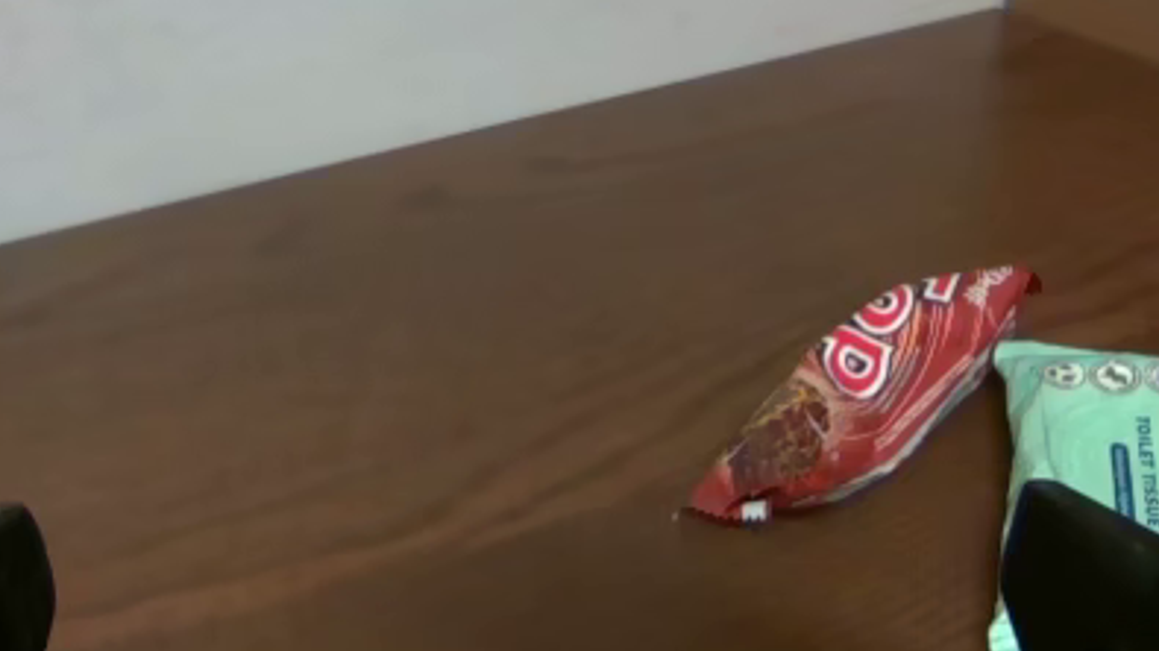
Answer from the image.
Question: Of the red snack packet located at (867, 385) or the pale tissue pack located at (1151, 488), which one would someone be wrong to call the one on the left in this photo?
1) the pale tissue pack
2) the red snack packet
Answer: 1) the pale tissue pack

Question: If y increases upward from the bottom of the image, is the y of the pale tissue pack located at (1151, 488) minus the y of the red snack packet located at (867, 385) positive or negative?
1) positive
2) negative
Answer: 2) negative

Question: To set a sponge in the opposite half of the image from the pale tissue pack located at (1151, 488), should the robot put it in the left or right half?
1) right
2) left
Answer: 2) left

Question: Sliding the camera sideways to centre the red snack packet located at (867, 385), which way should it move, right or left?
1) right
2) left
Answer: 1) right

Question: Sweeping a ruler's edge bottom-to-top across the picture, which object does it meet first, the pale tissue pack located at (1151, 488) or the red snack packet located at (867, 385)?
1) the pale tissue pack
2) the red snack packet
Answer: 1) the pale tissue pack

